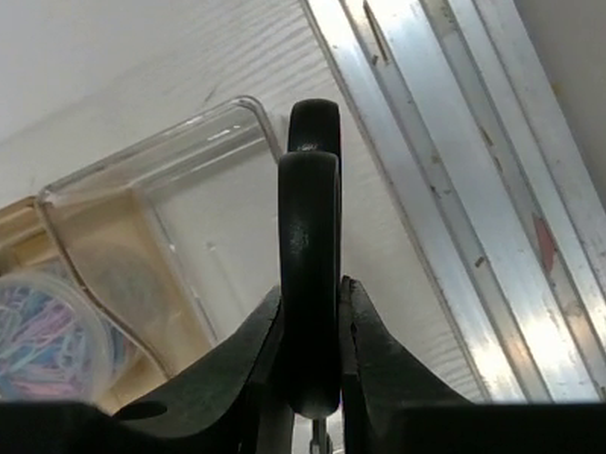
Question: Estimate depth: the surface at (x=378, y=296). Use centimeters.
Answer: 25.2

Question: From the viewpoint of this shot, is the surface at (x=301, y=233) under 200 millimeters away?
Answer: yes

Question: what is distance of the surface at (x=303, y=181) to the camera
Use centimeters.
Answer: 10.5

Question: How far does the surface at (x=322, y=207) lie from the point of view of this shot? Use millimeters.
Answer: 105

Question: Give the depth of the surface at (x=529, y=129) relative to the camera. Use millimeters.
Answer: 243

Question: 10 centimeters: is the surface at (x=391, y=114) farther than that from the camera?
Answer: yes

